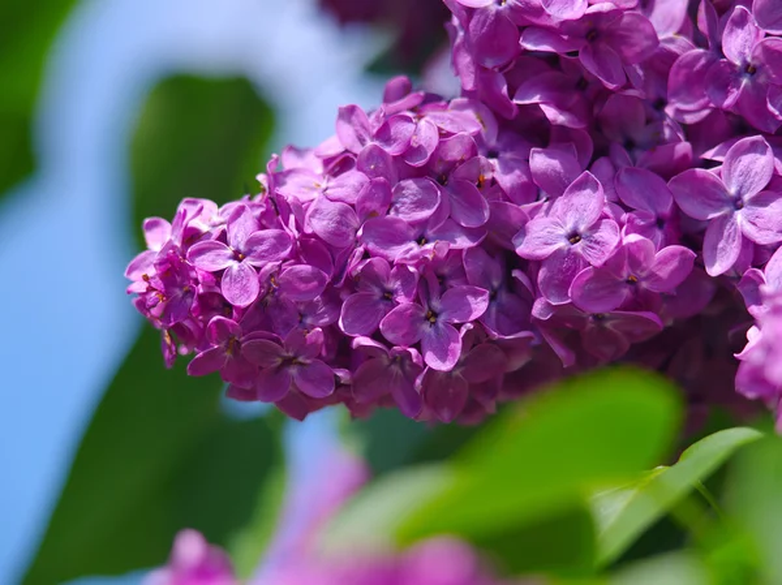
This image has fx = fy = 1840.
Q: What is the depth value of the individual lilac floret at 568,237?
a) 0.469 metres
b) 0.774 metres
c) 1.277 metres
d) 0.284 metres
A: d)
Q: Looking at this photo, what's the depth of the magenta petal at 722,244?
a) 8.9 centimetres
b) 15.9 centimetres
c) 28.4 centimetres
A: c)
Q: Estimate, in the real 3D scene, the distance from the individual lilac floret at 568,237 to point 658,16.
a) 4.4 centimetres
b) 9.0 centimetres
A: a)
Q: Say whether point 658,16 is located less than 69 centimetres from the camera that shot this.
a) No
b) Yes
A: b)
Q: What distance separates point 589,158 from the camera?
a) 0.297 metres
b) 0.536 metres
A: a)
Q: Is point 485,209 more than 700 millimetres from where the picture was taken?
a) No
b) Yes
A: a)
